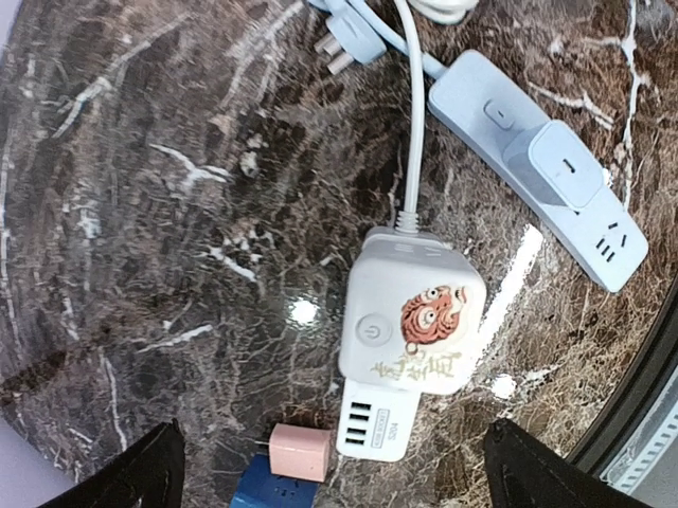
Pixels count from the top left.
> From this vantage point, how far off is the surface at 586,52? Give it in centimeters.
17.9 cm
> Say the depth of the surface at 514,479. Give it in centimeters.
7.6 cm
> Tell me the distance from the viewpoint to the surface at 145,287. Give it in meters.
0.265 m
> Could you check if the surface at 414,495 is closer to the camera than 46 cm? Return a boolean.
true
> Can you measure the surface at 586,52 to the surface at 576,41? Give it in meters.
0.010 m
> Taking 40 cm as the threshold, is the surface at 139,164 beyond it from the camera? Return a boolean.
false
